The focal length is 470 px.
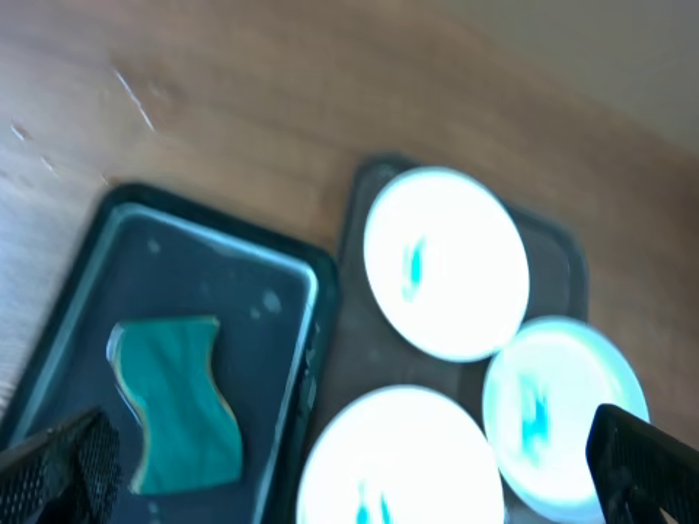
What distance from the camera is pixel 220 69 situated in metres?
0.44

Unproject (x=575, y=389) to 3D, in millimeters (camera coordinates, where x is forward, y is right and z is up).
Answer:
(487, 236, -133)

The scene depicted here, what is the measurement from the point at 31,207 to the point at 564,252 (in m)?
0.52

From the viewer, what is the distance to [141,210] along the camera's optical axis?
0.37m

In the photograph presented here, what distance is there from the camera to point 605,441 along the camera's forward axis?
89 mm

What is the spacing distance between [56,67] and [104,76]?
3.5 centimetres

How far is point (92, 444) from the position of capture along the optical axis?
8.8 cm

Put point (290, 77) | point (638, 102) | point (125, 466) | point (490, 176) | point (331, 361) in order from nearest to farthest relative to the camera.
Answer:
point (125, 466), point (331, 361), point (290, 77), point (490, 176), point (638, 102)

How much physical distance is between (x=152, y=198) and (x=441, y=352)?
0.929 ft

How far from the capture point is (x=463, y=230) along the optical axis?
18.99 inches

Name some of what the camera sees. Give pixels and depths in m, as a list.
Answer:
- plates (447, 262): 0.470 m

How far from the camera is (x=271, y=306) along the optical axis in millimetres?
391

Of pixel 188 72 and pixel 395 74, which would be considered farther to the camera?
pixel 395 74

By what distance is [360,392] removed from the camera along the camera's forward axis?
0.40 metres

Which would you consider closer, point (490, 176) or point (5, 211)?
point (5, 211)

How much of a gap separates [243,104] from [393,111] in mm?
159

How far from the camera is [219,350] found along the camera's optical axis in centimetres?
36.7

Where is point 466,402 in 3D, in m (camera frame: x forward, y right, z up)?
(0.442, 0.110, -0.132)
